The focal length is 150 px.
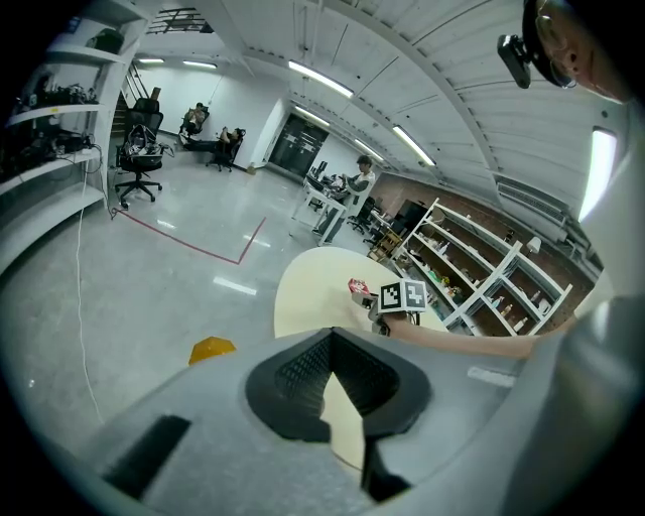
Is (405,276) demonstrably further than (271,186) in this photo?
No

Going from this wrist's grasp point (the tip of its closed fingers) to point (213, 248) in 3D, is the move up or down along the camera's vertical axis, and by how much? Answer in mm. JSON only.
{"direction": "up", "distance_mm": 114}

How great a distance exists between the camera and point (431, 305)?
2.497 metres

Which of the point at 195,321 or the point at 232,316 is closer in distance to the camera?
the point at 195,321

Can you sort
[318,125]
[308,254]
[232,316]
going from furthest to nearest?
1. [318,125]
2. [232,316]
3. [308,254]

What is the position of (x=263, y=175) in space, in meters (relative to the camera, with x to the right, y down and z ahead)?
(-2.172, -2.672, 4.594)

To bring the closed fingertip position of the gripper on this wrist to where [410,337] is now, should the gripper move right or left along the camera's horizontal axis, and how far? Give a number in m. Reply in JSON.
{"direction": "right", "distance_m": 0.155}

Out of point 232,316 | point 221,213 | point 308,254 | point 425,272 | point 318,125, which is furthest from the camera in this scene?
point 318,125

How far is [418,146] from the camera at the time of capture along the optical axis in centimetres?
238.9

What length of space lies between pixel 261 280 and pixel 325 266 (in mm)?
948

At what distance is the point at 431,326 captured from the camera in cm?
66.6

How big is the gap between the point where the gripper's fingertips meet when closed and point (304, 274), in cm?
40.7

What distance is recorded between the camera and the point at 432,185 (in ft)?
12.648

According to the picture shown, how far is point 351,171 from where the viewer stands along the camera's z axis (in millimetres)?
5871

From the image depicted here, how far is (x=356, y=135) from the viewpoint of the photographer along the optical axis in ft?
14.495

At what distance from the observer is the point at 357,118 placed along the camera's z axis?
350.0cm

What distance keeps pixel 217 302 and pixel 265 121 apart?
188.15 inches

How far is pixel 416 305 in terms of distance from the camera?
10.72 inches

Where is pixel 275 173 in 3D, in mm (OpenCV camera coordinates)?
(-2149, -3339, 5668)

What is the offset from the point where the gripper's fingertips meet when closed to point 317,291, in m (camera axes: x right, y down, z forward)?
(-0.039, 0.065, 0.364)

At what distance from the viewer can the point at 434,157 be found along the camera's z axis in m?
2.963

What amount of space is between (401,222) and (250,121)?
5.137 meters

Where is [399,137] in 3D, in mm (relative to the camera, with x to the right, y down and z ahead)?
(1707, -2793, 2895)

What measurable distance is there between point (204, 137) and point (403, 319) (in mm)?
5639

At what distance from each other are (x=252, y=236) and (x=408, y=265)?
3.253 metres

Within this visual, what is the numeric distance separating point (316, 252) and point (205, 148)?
4077 millimetres

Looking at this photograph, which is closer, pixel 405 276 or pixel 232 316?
pixel 232 316
